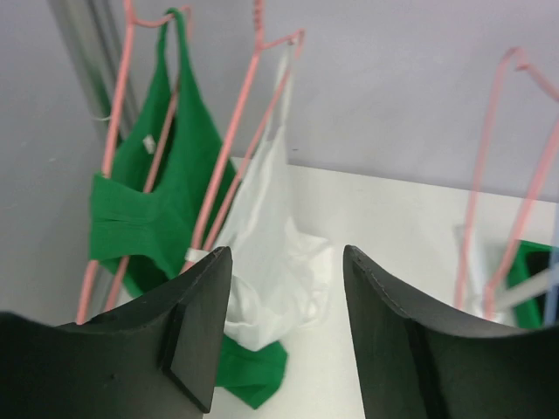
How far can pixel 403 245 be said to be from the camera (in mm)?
711

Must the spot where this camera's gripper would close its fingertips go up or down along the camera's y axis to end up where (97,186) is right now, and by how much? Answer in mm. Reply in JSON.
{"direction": "up", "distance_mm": 34}

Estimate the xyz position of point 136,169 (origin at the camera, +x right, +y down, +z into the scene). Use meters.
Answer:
(-0.129, -0.035, 0.298)

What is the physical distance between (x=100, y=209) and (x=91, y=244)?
0.074ft

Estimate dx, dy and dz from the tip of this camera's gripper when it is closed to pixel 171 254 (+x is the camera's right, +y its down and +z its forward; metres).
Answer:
(-0.114, 0.026, 0.195)

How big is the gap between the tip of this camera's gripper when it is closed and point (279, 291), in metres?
0.479

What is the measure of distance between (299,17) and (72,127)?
37.6 cm

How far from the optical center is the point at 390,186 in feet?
2.608

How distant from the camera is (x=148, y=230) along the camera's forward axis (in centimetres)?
26.9

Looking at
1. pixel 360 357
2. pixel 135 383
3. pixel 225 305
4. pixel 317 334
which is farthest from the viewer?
pixel 317 334

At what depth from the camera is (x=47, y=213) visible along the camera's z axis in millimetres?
463

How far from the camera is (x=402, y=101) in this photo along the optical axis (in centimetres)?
63.6

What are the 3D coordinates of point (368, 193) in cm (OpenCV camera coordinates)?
(19.1, -3.8, 77.4)

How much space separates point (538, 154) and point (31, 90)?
0.905m

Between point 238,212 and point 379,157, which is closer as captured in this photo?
point 238,212

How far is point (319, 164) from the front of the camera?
2.606 ft

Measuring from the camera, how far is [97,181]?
0.207m

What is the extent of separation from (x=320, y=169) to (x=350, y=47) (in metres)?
0.295

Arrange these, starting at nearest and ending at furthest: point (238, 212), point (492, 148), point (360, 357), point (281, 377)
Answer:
point (360, 357) → point (238, 212) → point (281, 377) → point (492, 148)

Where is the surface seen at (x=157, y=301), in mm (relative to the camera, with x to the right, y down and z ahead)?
(-32, 23, 85)

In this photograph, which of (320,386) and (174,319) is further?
(320,386)

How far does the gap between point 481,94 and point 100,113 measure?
620mm

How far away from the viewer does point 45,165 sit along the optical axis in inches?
17.46

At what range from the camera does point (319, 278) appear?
64.5 centimetres

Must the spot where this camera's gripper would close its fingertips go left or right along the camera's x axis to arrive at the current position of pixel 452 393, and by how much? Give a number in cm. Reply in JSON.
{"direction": "right", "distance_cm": 2.7}

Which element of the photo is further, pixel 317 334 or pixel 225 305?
pixel 317 334

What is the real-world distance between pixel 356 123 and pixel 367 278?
0.626m
